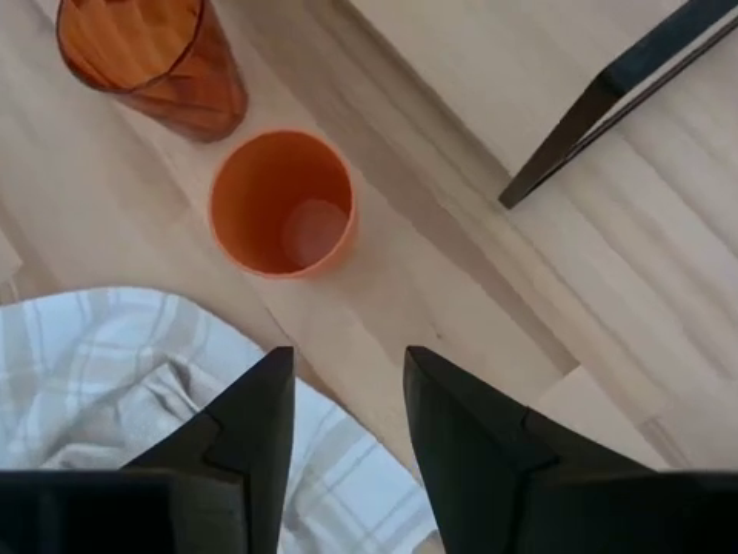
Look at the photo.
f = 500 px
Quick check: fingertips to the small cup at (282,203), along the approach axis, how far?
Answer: roughly 24.1cm
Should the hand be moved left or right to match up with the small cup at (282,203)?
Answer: left
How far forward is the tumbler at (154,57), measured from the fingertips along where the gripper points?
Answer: roughly 28.0cm
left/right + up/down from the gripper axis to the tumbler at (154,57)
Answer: left by 11.8cm, then up by 7.9cm
